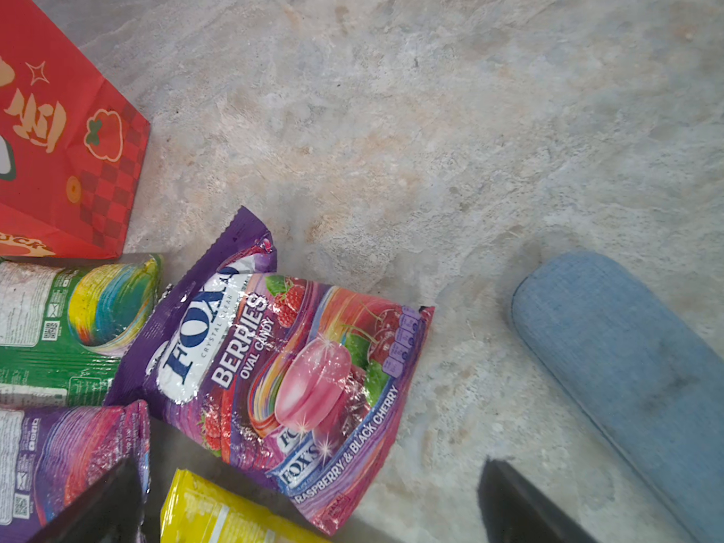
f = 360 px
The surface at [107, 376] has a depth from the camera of 20.3 cm.
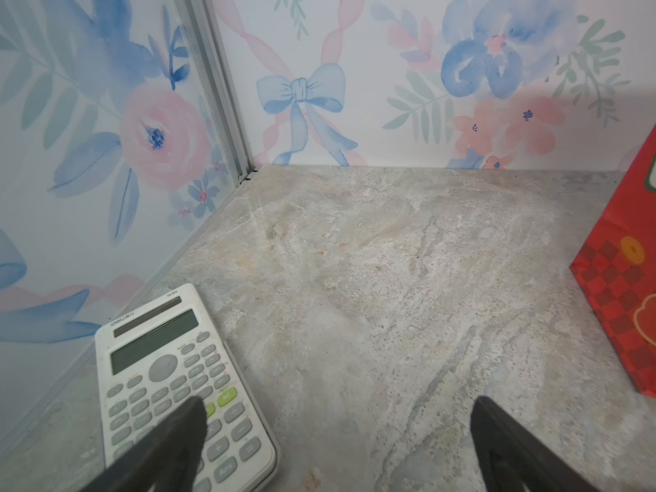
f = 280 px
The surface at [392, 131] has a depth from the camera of 43.2 cm.
